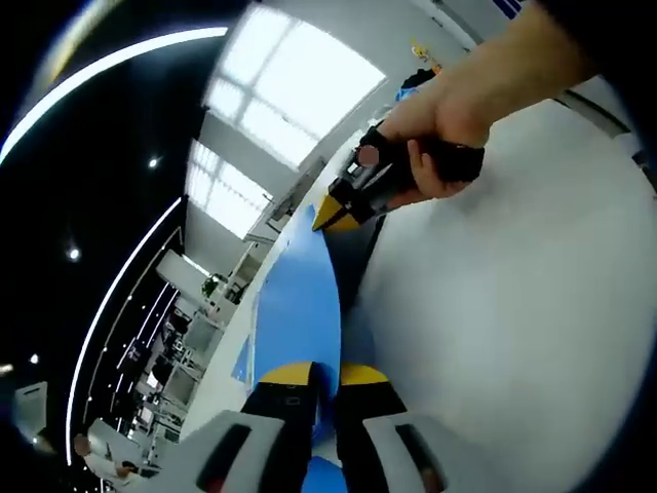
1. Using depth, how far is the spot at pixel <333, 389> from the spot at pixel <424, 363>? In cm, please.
8.4 cm
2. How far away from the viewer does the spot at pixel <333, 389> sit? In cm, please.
8.8 cm
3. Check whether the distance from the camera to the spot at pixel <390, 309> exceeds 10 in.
no
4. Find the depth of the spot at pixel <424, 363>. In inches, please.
5.3 in
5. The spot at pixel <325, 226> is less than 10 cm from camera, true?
no
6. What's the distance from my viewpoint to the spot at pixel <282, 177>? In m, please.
2.898 m
